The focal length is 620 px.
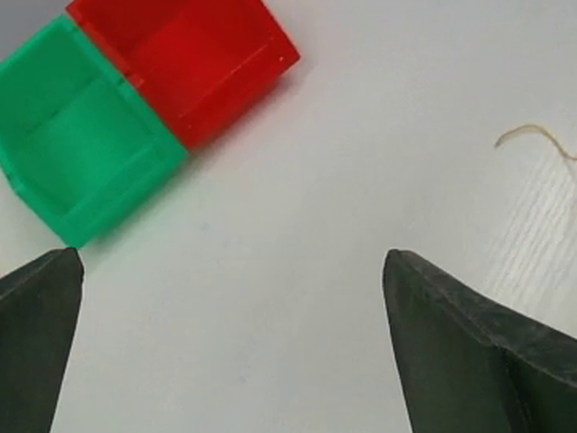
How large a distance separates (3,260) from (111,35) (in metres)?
0.229

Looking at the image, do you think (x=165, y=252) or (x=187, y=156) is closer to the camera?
(x=165, y=252)

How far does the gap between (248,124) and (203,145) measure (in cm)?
4.2

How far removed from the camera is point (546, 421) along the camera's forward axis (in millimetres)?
70

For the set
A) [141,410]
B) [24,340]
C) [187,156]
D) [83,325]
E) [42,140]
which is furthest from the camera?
[42,140]

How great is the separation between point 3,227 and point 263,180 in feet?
0.828

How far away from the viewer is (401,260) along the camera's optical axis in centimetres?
13.7

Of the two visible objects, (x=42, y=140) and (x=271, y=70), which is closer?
(x=271, y=70)

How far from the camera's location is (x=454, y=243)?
42.2 centimetres

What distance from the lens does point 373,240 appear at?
441 millimetres

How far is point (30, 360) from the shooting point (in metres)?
0.116

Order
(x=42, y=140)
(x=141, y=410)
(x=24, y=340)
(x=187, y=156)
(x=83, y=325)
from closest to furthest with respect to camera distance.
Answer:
(x=24, y=340), (x=141, y=410), (x=83, y=325), (x=187, y=156), (x=42, y=140)

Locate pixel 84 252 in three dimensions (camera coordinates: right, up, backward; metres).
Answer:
(-0.171, -0.030, -0.513)

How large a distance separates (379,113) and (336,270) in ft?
0.432

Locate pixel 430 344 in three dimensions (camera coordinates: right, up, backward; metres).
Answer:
(0.025, -0.023, -0.113)

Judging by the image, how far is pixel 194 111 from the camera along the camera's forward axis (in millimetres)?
485

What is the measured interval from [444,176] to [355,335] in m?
0.129

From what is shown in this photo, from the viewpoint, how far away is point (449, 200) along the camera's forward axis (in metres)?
0.436

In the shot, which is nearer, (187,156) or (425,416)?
(425,416)

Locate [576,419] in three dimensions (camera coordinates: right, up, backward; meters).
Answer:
(0.028, -0.020, -0.064)

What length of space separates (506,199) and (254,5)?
0.239m

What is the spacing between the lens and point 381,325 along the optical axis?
0.414m

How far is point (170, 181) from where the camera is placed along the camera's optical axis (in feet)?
1.701
